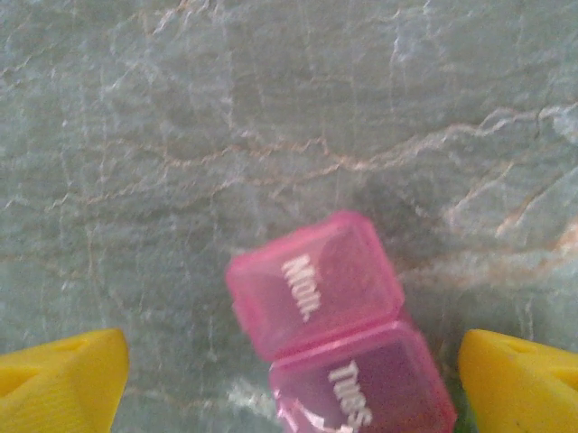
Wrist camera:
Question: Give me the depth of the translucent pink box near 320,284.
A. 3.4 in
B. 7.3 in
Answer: A

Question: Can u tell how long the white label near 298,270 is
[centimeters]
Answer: 1.3 cm

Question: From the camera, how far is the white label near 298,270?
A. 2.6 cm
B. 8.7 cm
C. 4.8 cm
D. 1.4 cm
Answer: B

